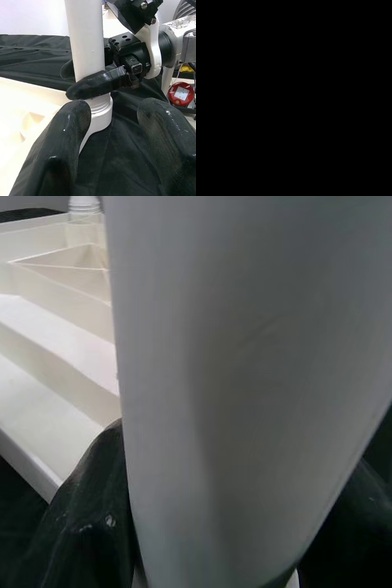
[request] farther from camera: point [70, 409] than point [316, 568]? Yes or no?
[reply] Yes.
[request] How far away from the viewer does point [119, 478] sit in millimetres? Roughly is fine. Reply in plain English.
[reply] Point [119, 478] lies at roughly 60 mm from the camera.
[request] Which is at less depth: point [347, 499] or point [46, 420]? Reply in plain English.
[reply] Out of point [347, 499] and point [46, 420], closest to the camera is point [347, 499].
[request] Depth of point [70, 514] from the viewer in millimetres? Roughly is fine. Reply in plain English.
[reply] The distance between the lens and point [70, 514] is 56 mm.
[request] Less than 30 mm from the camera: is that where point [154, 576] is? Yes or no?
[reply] No.
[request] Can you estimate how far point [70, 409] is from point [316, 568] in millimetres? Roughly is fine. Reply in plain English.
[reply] The Euclidean distance from point [316, 568] to point [70, 409] measures 139 mm.
